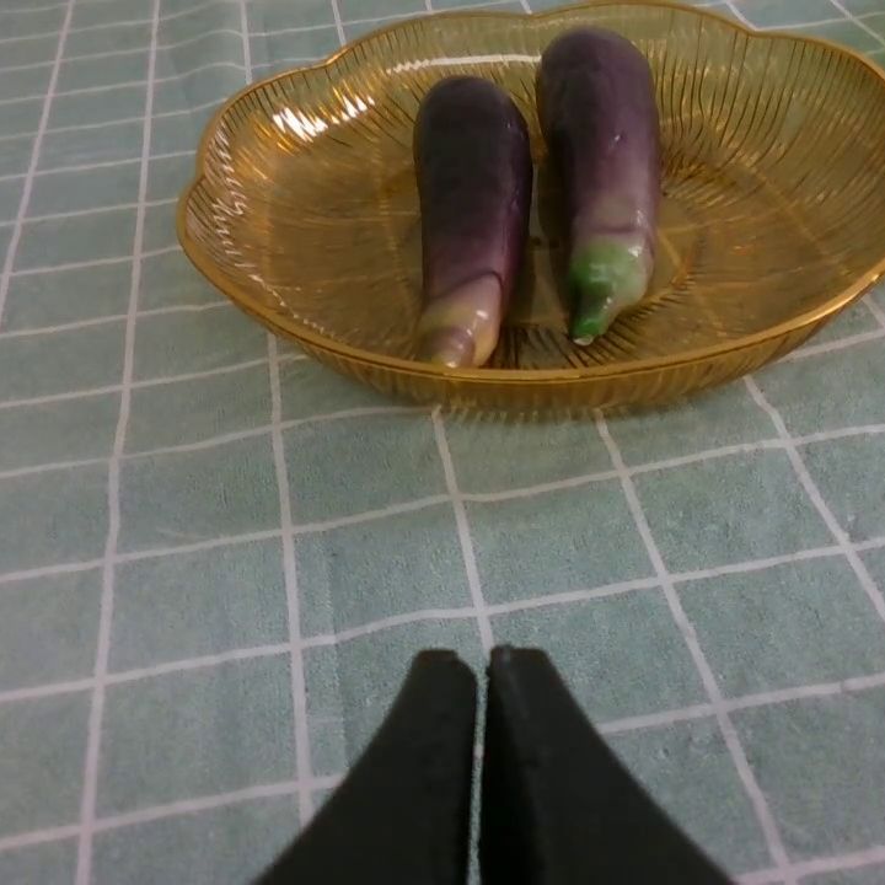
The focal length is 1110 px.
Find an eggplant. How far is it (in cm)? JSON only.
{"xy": [595, 75], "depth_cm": 39.5}
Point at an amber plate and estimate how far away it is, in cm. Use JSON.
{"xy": [803, 167], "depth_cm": 40.4}
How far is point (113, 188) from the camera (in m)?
0.45
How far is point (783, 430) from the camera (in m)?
0.32
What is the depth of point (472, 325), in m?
0.32
